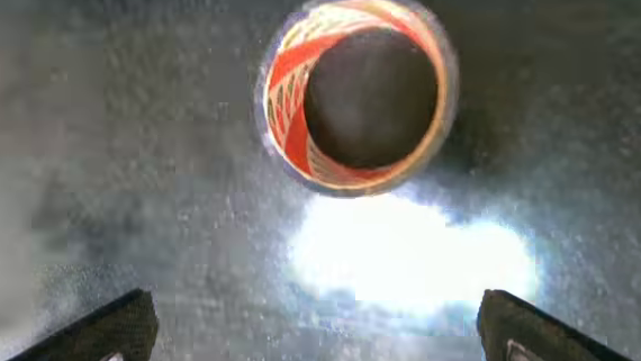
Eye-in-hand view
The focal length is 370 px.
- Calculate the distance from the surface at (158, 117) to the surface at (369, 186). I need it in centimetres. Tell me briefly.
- About 16.9 cm apart.
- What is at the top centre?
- It looks like a roll of clear tape with a patterned core.
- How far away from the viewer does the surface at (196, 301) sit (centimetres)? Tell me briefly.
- Close to 26.5 cm.
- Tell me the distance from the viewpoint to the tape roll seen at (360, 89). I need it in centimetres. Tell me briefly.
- 20.6 cm, roughly.
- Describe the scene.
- A ring-shaped roll with a red and cream patterned core lies on a dark, speckled surface. A bright white glare shines on the surface, and dark gripper tips show at the lower corners.
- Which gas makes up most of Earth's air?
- Nitrogen makes up most of Earth's air.
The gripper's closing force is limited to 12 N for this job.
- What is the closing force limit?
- The closing force limit is 12 N.
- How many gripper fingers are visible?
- Two gripper fingers.
